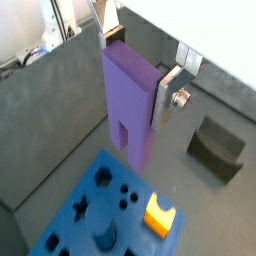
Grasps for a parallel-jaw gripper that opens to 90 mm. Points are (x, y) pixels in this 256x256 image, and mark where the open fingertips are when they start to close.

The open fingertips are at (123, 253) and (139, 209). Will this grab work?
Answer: No

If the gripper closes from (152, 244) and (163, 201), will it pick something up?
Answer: Yes

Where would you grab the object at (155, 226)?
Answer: [[151, 233], [161, 208]]

